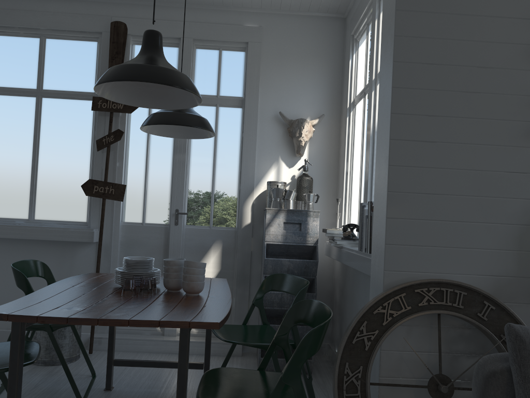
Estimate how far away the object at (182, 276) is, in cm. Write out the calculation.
Edge pixels: (163, 276), (204, 276)
True span ≈ 26.5 cm
Span in pixels = 204 − 163 = 41 px
Focal length ≈ 460 px
Depth = focal length × true span / span in pixels = 460 × 26.5 / 41 = 297.3 cm
